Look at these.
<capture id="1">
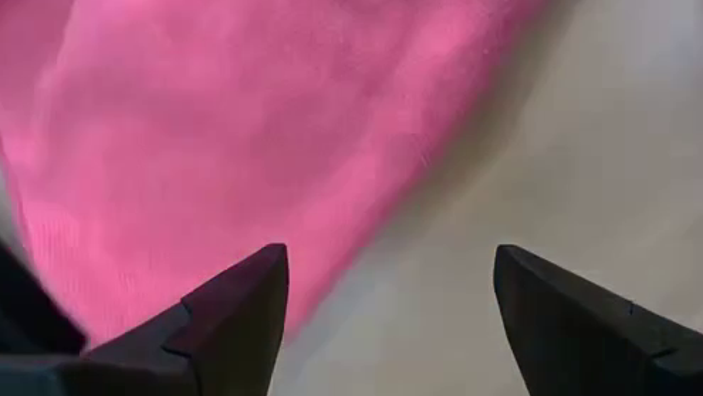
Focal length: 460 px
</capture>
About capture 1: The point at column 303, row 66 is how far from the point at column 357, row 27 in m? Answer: 0.020 meters
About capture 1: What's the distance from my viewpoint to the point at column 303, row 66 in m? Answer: 0.142 meters
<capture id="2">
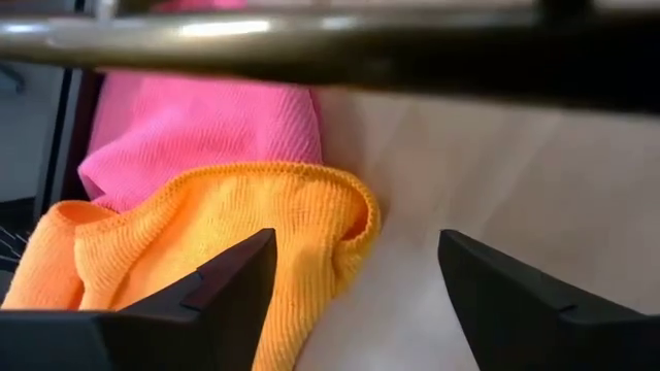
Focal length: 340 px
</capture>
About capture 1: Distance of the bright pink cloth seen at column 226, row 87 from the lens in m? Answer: 0.149 meters
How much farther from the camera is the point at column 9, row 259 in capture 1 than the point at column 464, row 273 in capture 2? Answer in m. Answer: 0.097 meters
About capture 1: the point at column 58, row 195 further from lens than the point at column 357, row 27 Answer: yep
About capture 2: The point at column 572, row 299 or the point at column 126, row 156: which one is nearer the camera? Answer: the point at column 572, row 299
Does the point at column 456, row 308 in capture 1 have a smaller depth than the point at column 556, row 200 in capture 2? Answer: nope
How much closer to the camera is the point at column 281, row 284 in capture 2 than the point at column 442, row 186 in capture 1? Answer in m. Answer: 0.027 meters
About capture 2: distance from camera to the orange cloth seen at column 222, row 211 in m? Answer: 0.133 meters
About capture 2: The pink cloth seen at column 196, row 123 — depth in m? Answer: 0.145 meters
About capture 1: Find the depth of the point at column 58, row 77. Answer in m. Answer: 0.164 meters
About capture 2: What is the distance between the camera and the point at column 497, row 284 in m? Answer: 0.076 meters
